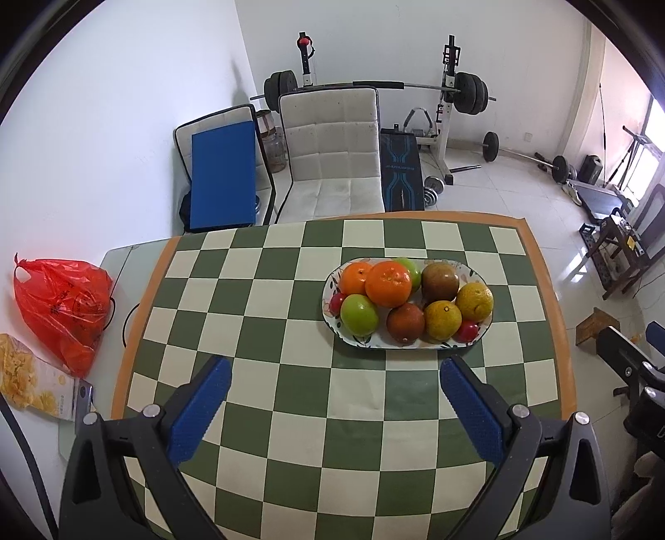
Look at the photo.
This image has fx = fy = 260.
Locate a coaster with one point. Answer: Not in frame.
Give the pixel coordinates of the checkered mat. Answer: (x=258, y=341)
